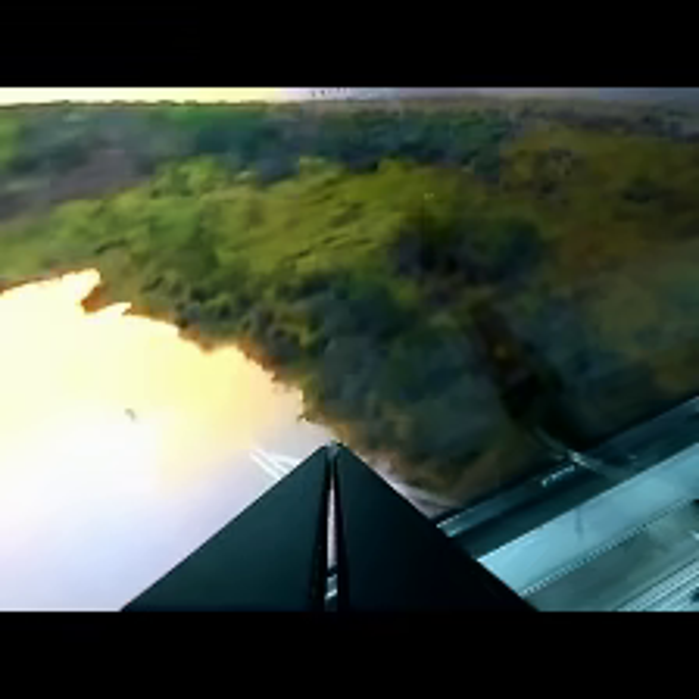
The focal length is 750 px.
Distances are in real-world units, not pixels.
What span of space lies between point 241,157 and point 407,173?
92 mm

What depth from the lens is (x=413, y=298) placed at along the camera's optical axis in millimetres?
407

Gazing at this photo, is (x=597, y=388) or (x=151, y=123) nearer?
(x=151, y=123)

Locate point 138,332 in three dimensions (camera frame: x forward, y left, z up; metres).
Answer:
(0.345, 0.086, 0.014)

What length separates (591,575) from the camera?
49.5 cm

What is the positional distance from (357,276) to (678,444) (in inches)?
10.85

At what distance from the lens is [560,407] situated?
46.5 cm

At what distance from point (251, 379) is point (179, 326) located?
4.5 cm

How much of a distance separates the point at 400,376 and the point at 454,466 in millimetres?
68

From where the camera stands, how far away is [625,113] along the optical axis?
45.1 centimetres

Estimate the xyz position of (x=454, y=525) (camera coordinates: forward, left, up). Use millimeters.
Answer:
(444, -76, -97)

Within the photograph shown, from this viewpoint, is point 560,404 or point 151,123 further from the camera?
point 560,404

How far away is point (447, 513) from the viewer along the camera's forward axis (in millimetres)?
440

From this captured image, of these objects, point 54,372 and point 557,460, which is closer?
point 54,372

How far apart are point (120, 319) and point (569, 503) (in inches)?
12.11

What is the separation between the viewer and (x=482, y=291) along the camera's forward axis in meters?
0.426

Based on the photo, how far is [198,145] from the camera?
0.346m

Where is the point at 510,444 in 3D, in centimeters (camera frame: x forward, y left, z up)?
(45.2, -11.1, -5.0)

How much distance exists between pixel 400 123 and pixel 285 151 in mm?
67

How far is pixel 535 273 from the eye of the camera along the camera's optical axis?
0.440 m

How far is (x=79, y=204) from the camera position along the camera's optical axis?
327mm
